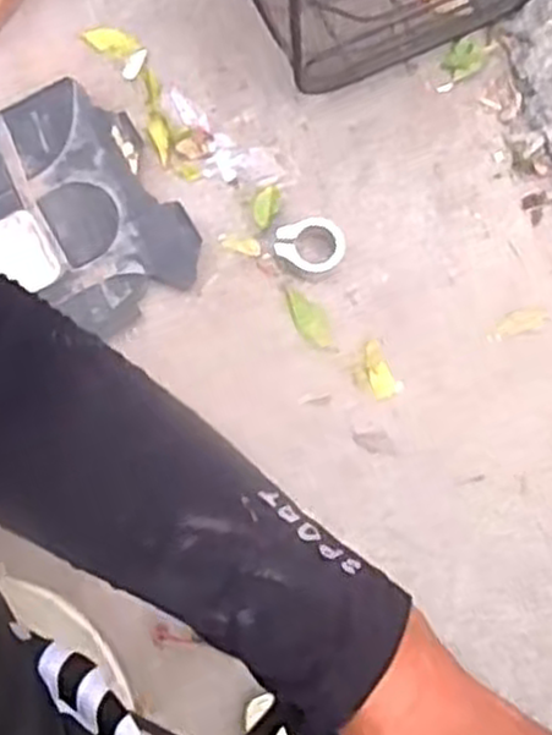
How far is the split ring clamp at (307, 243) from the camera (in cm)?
71.3
